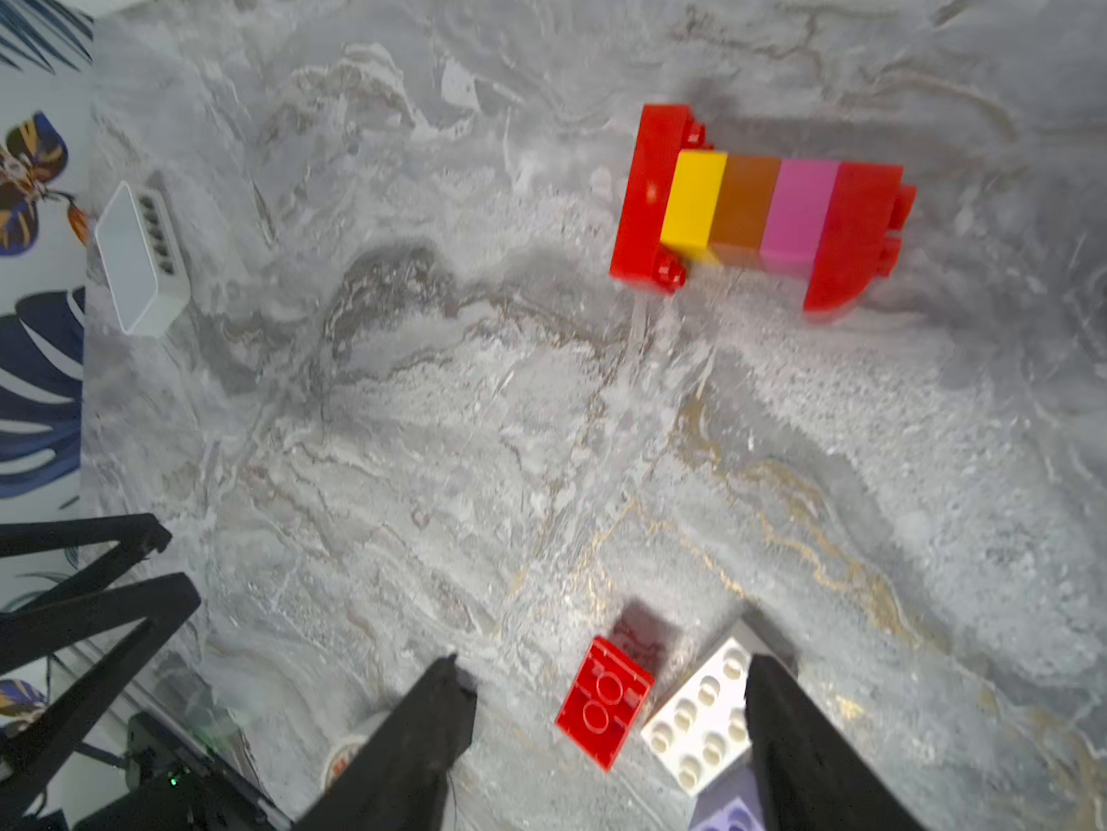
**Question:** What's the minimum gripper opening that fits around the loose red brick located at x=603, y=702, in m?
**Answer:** Roughly 0.032 m

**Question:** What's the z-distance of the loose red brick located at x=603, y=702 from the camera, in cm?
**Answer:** Roughly 21.8 cm

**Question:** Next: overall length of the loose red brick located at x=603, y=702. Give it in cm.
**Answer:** Roughly 5.1 cm

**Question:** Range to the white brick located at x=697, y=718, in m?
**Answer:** Roughly 0.201 m

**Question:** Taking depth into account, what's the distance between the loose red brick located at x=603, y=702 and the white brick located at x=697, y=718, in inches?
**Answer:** Roughly 1.7 in

